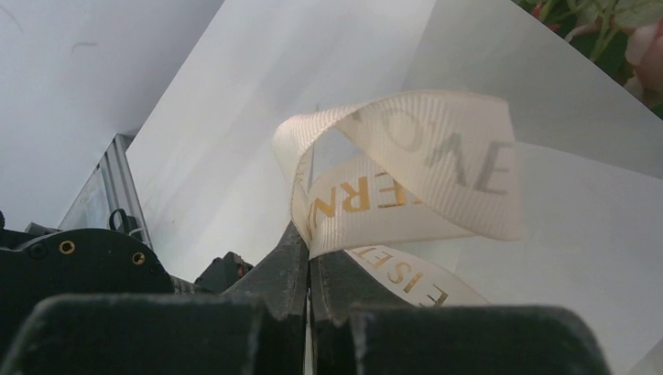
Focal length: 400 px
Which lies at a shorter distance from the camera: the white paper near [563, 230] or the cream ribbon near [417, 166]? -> cream ribbon
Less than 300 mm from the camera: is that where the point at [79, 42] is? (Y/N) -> N.
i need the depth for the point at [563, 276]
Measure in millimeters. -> 226
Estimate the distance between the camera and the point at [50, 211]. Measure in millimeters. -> 716
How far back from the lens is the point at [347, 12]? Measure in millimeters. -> 401
